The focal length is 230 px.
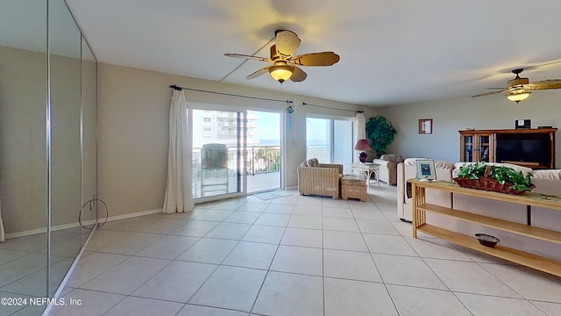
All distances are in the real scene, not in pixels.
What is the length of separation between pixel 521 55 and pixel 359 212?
127 inches

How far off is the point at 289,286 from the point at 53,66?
2809 mm

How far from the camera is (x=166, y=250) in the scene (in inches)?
103

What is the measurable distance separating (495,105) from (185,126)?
24.3ft

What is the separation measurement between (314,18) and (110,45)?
260cm

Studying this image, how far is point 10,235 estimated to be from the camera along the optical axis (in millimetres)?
1724

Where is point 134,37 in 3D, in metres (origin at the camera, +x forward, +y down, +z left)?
(2.70, -1.43, 1.73)

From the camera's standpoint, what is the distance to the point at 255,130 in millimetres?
5395

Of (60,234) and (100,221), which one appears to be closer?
(60,234)

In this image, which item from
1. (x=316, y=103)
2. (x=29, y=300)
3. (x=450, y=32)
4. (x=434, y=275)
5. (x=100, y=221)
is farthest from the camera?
(x=316, y=103)

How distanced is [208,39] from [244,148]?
2632 mm

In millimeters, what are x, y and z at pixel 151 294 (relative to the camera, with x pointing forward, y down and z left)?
(1862, 1116, 1059)

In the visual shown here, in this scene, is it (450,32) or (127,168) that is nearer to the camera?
(450,32)

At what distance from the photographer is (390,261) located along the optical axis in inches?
92.9

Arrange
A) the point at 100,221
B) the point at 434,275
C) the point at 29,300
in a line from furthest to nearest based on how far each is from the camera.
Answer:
the point at 100,221, the point at 434,275, the point at 29,300

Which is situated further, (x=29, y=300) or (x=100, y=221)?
(x=100, y=221)

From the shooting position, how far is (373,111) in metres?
7.96

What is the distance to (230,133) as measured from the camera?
493 cm

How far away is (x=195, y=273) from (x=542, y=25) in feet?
14.2

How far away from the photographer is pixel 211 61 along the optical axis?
138 inches

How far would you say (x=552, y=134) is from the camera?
15.8 feet

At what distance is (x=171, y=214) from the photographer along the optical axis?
156 inches

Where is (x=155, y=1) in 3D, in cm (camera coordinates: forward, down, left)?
(202, -139, 111)
